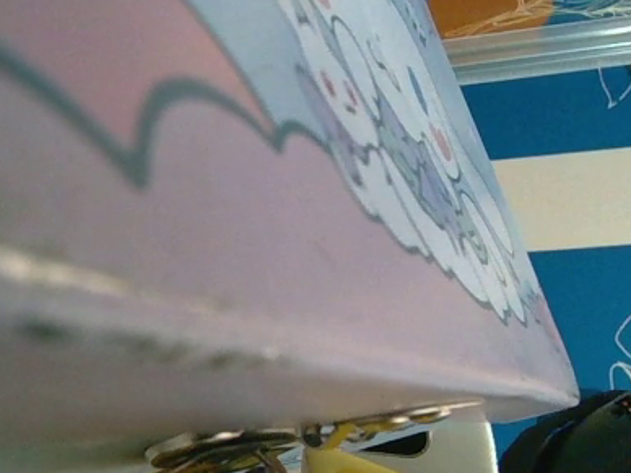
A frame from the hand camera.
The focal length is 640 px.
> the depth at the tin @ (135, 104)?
about 4.6 cm
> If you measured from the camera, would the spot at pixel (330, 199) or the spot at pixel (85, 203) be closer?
the spot at pixel (85, 203)
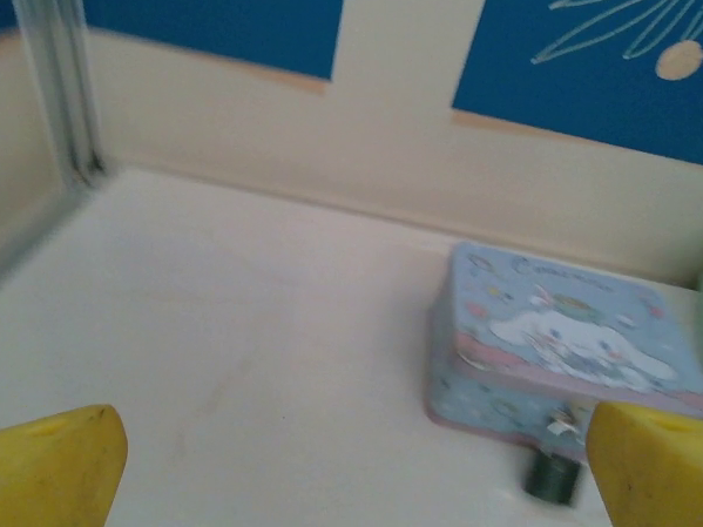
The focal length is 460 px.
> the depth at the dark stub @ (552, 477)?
about 29.5 cm
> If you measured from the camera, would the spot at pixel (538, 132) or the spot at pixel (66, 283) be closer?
the spot at pixel (66, 283)
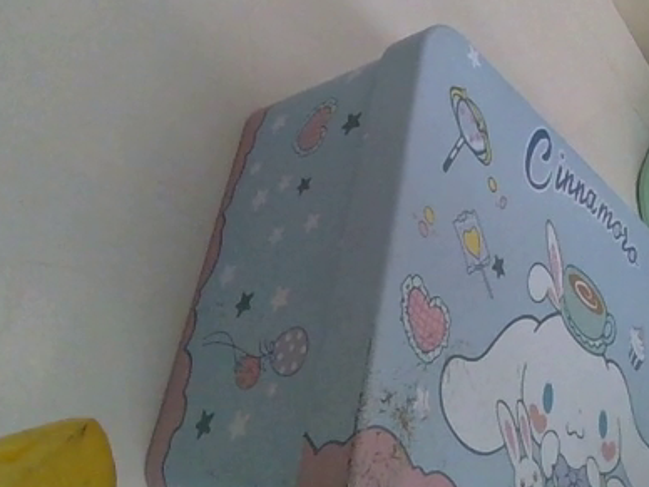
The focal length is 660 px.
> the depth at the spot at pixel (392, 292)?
about 13.6 cm
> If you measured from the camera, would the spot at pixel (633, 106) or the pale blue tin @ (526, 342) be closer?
the pale blue tin @ (526, 342)
